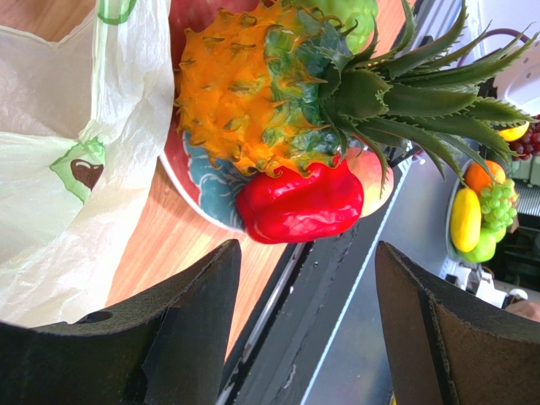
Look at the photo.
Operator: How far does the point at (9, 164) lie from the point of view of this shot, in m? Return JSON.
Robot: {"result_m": 0.163}
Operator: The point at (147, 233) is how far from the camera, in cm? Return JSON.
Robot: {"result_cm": 26.2}
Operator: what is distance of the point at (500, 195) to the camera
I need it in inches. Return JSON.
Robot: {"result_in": 25.0}
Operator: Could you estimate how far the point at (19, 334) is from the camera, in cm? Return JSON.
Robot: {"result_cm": 4.3}
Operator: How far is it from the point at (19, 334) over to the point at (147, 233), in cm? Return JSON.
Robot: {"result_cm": 22.6}
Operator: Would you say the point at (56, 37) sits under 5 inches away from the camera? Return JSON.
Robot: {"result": false}
